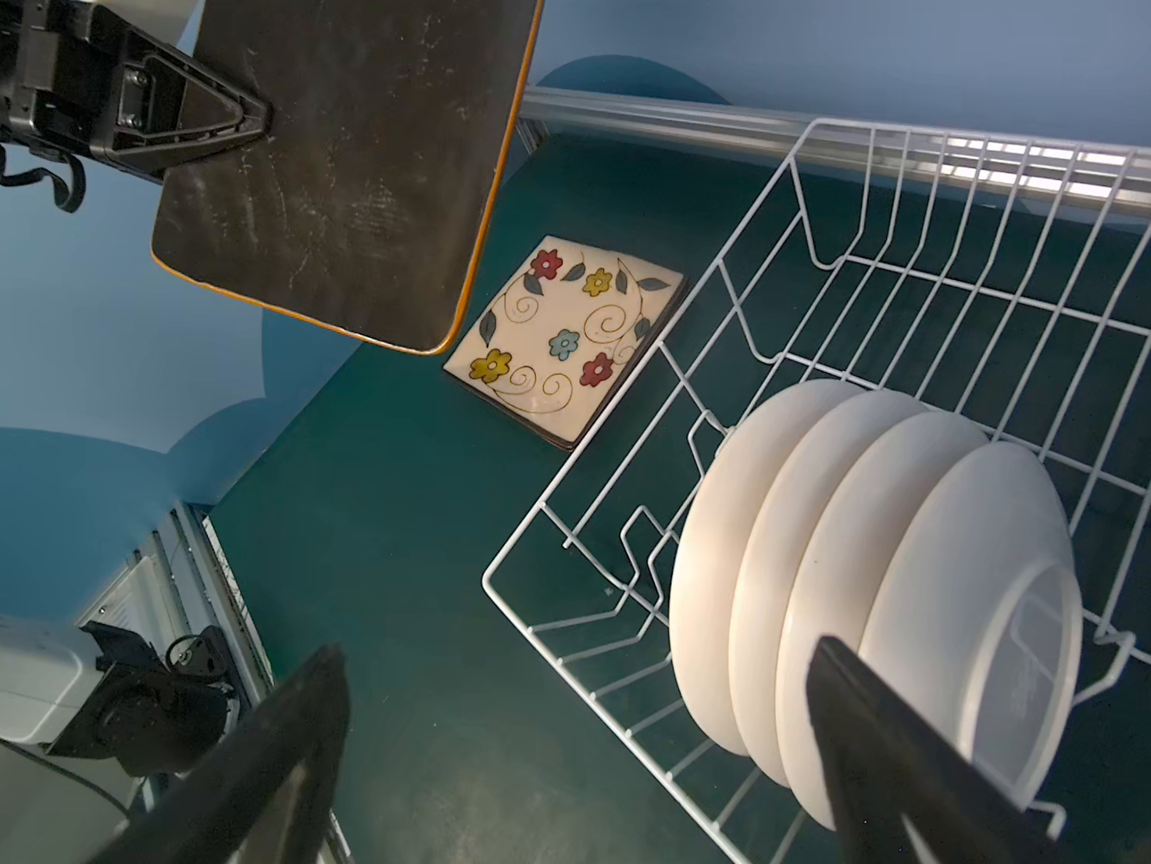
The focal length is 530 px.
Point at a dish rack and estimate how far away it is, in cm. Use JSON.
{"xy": [1058, 287], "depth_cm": 40.2}
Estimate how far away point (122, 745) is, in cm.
40.2
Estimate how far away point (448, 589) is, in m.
0.485
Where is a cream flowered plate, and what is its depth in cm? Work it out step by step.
Position in the image: (553, 342)
Opposite edges: (505, 410), (618, 254)
Apparent span = √((618 − 505)² + (410 − 254)²) = 193 px
Real span ≈ 20.6 cm
Depth = focal length × real span ÷ apparent span = 530 × 20.6 ÷ 193 = 56.6 cm
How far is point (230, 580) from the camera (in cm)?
60.4
